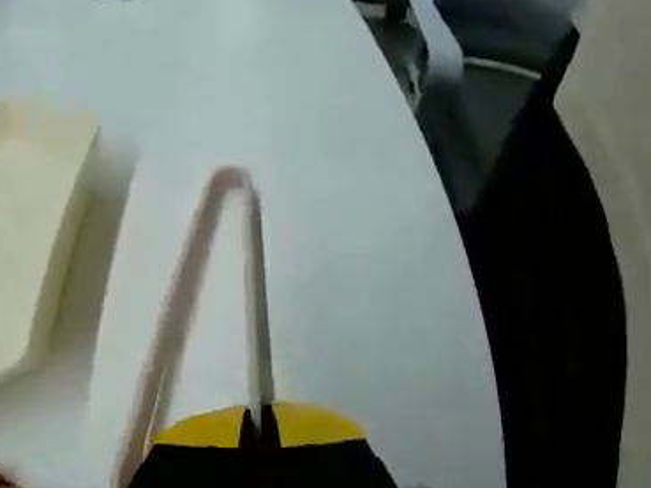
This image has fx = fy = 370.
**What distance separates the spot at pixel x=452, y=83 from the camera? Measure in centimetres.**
47.6 centimetres.

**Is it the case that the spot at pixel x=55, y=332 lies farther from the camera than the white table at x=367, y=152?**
No.

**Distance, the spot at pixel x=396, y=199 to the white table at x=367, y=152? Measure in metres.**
0.032 metres.

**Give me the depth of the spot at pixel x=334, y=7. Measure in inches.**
11.1 inches.

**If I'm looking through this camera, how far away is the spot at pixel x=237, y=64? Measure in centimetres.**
22.9 centimetres.

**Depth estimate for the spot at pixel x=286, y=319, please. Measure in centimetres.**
14.1 centimetres.

